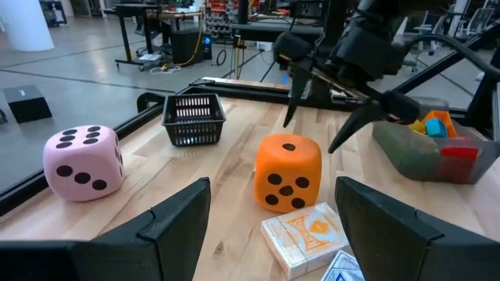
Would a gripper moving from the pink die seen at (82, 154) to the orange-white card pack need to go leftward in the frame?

no

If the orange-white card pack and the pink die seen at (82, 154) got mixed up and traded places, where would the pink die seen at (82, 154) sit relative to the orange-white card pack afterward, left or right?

right

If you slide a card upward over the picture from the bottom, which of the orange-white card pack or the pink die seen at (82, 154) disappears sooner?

the orange-white card pack

